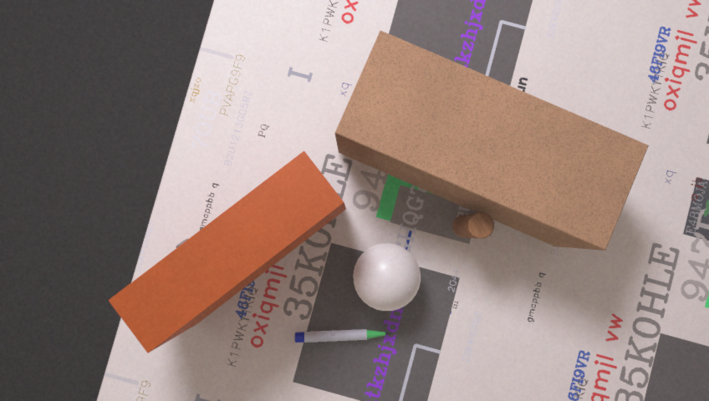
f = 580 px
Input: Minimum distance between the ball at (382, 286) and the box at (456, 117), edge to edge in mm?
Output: 65
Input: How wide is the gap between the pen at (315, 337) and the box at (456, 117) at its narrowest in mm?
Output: 151
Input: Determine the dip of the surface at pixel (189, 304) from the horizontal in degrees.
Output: 0
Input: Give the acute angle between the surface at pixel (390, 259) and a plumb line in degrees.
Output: 55
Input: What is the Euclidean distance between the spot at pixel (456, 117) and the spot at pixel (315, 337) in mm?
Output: 267
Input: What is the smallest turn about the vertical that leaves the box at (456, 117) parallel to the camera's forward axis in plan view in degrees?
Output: 67
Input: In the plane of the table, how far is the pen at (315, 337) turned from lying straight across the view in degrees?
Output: 2
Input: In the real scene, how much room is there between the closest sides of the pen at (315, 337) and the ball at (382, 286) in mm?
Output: 31
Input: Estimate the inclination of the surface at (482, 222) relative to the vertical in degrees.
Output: 90
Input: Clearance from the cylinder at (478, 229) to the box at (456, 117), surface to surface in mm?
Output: 7
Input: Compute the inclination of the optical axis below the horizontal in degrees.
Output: 87
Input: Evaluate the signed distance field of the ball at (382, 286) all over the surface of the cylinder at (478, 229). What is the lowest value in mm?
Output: 52
